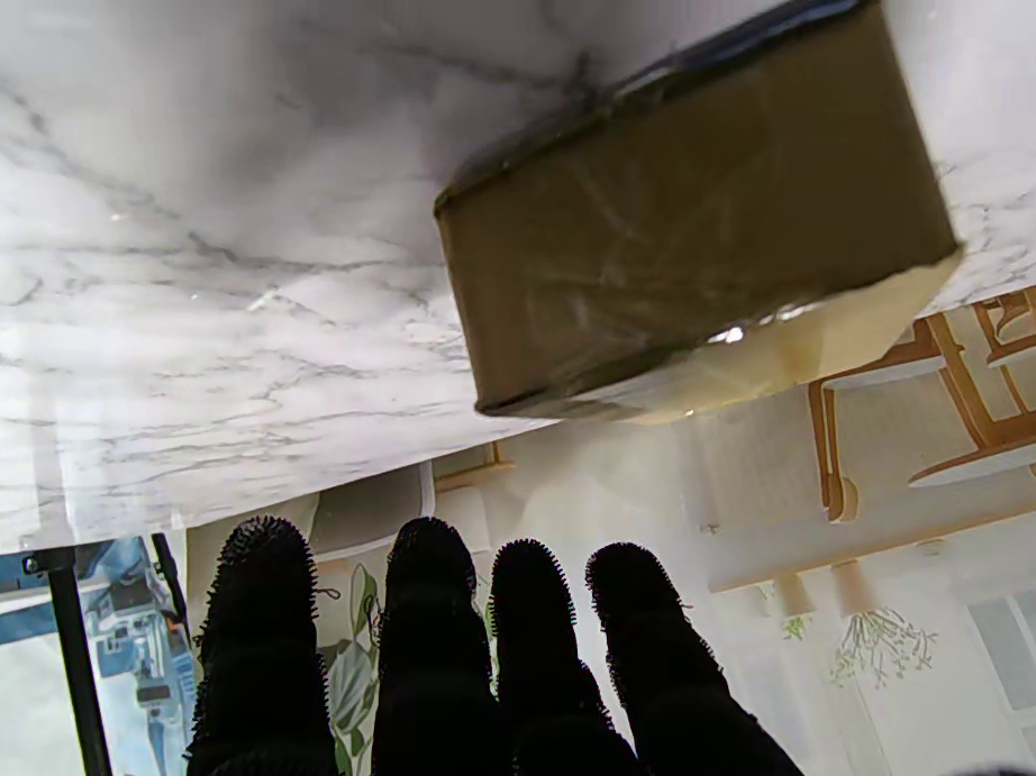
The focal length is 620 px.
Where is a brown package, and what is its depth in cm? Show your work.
Location: (692, 229)
Opposite edges: (457, 308), (926, 149)
Apparent span = √((926 - 457)² + (308 - 149)²) = 495 px
True span ≈ 8.1 cm
Distance = focal length · true span / apparent span = 620 · 8.1 / 495 = 10.1 cm
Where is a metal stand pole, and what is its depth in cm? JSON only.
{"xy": [81, 663], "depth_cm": 51.1}
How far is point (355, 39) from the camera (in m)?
0.08
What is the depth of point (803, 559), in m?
0.62
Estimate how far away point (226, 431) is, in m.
0.27
